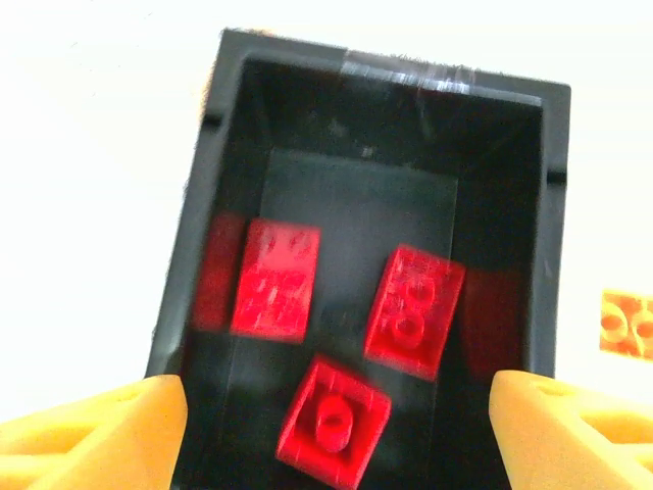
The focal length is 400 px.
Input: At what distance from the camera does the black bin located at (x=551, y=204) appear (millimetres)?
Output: 125 mm
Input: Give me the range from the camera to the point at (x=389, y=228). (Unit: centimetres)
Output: 19.8 cm
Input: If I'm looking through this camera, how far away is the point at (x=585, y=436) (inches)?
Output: 2.4 in
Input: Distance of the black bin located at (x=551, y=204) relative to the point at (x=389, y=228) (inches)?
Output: 3.3 in
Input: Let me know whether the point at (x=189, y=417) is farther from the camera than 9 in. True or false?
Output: false
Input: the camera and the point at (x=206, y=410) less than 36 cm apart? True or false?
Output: true
